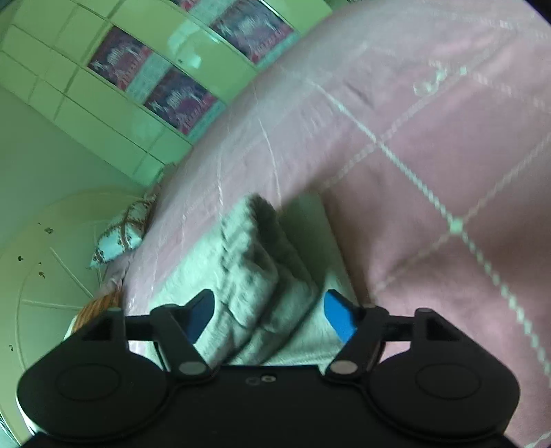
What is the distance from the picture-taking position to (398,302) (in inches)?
5.56

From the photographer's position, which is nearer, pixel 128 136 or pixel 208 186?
pixel 208 186

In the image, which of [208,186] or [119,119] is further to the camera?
[119,119]

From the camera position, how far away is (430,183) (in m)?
0.156

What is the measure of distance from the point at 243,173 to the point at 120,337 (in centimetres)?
39.6

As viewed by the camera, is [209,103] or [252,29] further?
[209,103]

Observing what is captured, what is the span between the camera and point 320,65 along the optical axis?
0.456 m

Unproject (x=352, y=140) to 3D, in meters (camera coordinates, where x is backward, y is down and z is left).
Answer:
(-0.241, -0.098, -0.084)

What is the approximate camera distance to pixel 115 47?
1238 millimetres

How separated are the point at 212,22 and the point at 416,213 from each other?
192.1cm

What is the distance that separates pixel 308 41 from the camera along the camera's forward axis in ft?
2.372

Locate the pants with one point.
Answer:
(255, 276)

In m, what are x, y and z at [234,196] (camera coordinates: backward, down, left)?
(-0.417, -0.064, 0.061)

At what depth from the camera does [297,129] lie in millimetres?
363

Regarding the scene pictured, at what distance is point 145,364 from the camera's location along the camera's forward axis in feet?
0.177

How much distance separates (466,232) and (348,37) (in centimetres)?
55.1

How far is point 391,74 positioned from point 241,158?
1.076 ft

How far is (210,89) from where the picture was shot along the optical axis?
5.345 ft
